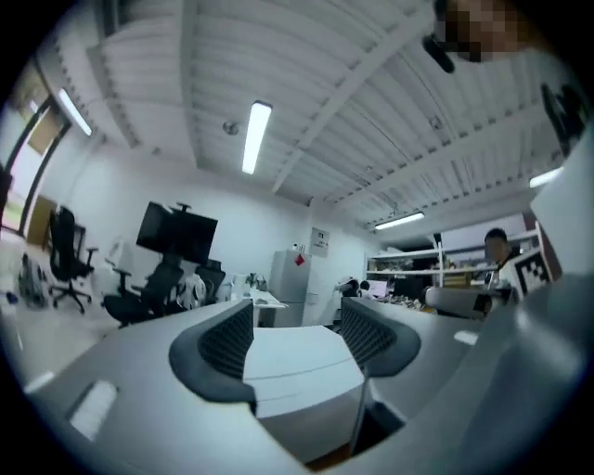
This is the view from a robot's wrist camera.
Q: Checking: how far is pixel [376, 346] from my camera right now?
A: It's roughly 0.055 m from the lens.
